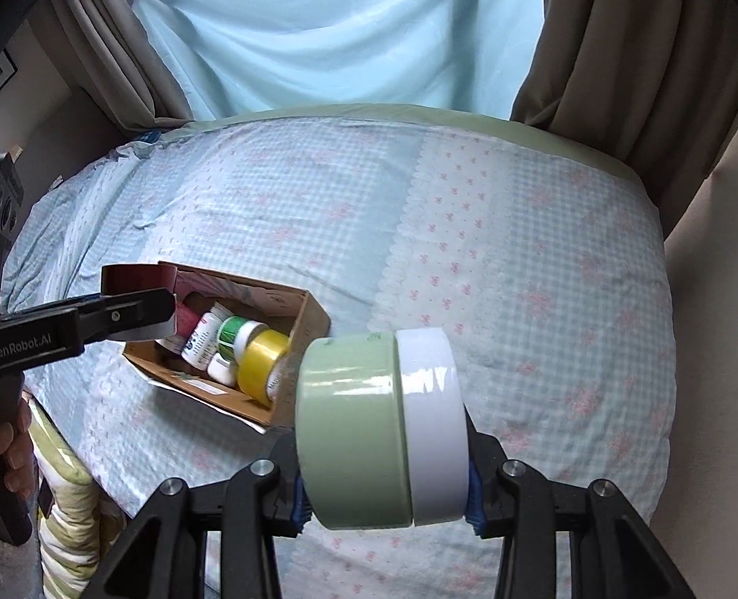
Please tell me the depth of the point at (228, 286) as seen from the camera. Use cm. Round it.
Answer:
About 44 centimeters
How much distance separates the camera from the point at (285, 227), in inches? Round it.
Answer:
About 22 inches
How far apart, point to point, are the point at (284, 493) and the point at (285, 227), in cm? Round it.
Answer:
About 53 centimeters
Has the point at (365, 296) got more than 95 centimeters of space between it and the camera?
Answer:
No
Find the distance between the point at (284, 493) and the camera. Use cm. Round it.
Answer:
About 7 centimeters
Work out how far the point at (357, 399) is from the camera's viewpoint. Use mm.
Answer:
About 75 millimeters
